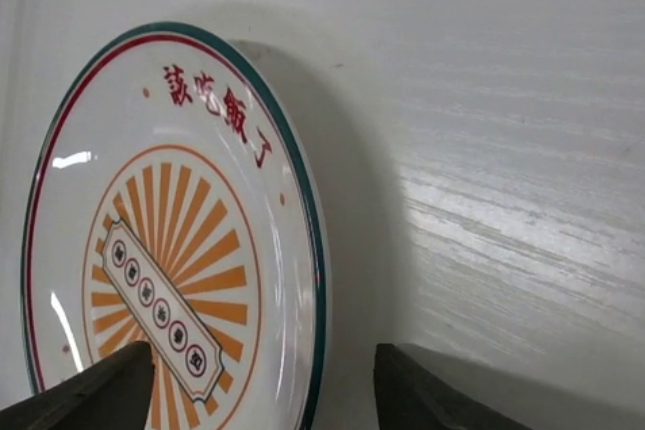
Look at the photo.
Input: Is the plate near 176,234 beyond where the jaws end up after a 10 cm advance along their pointing direction? Reply YES or NO.
Output: NO
Input: Determine the left-right offset of the plate near 176,234 from the fingertips. In centimetres, please. Count left as positive.
Output: 3.7
